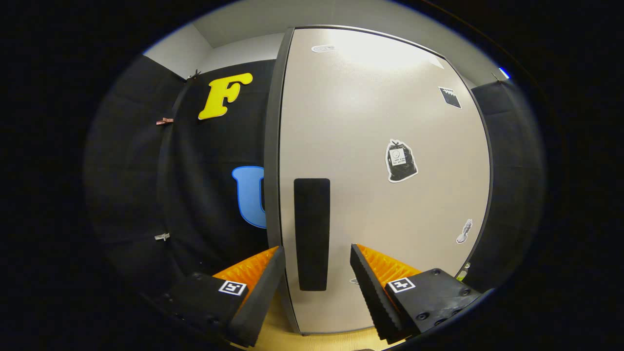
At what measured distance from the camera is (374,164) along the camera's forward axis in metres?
0.17

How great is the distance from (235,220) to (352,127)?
656mm

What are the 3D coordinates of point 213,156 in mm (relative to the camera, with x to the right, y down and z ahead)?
(-455, -131, 603)

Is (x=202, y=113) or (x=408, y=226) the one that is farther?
(x=202, y=113)

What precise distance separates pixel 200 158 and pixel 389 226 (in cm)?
77.5

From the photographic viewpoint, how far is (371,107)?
17.0 centimetres

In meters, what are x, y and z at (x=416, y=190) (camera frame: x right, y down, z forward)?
(0.126, 0.012, 0.173)

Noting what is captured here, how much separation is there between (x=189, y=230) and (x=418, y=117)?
95.4 cm

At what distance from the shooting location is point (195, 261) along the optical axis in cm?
57.9

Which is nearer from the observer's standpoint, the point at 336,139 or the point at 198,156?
the point at 336,139

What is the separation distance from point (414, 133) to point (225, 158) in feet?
2.25

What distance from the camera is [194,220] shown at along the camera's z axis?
0.59m

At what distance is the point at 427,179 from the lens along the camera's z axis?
0.17 metres

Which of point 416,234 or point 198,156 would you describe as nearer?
point 416,234

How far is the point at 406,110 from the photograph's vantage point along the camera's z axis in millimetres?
170

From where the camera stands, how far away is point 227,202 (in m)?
0.62

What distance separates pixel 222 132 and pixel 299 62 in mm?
595

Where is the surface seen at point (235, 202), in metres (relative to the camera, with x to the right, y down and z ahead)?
(-0.346, 0.102, 0.622)

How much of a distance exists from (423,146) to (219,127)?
2.506ft

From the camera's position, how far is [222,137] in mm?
607

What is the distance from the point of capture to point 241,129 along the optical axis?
0.62 m
